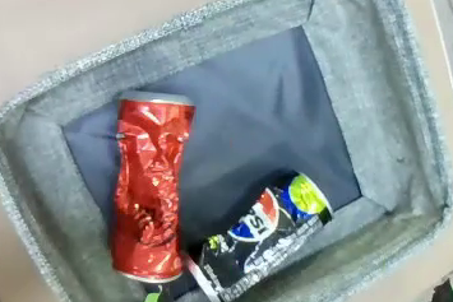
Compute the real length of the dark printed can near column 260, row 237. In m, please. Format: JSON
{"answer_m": 0.114}

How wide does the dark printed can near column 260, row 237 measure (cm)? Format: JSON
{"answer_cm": 4.7}

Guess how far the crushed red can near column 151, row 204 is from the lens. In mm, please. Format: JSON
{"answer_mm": 293}

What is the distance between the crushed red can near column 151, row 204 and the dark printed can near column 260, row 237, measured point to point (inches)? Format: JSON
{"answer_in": 3.3}

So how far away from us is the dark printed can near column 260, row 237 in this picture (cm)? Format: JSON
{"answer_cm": 33.3}

